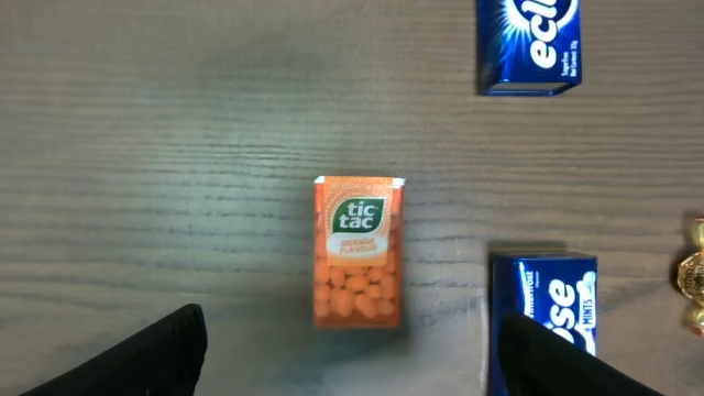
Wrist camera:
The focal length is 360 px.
Checking the surface at (276, 165) against the surface at (179, 343), the farther from the camera turns out to be the surface at (276, 165).
Looking at the surface at (392, 194) and the surface at (614, 211), what sits nearer the lens is the surface at (392, 194).
The distance between the camera and the surface at (239, 29) comes out to 162 mm.
The distance separating the surface at (493, 332) and the surface at (179, 343) is roughly 140 mm.
Straight-line distance, the surface at (392, 194) to the surface at (239, 29): 102 mm.
